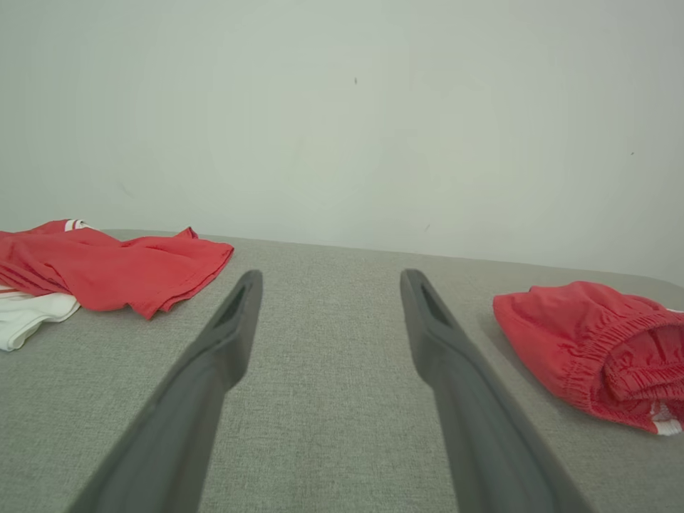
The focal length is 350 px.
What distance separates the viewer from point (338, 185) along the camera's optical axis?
2.197 ft

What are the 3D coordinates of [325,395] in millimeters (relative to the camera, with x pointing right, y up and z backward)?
(-11, -103, -252)

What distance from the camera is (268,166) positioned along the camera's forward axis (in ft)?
2.116

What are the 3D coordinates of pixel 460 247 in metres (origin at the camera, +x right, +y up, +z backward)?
(0.250, 0.018, -0.737)

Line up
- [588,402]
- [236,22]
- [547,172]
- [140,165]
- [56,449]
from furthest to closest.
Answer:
[547,172] → [140,165] → [236,22] → [588,402] → [56,449]

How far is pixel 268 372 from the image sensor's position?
26.4 cm

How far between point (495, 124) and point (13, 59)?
33.08 inches

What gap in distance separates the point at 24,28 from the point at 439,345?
80.7cm

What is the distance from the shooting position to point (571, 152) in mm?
681

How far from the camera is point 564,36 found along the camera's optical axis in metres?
0.606

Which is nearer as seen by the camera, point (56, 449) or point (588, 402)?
point (56, 449)

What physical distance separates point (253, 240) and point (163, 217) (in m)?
0.272

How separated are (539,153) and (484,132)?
0.397ft

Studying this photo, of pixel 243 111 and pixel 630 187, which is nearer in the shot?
pixel 243 111

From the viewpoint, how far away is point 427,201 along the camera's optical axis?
69.5cm

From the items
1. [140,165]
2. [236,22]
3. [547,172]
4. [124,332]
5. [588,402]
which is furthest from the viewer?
[547,172]

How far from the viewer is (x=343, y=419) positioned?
0.237 m

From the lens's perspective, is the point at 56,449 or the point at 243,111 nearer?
the point at 56,449

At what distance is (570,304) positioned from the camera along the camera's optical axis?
299 millimetres

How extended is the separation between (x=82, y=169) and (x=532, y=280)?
2.556 ft

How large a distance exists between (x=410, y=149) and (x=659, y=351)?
1.597 feet

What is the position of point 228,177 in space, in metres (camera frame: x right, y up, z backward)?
(-0.209, 0.146, -0.646)

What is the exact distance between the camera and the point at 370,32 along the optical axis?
583 millimetres
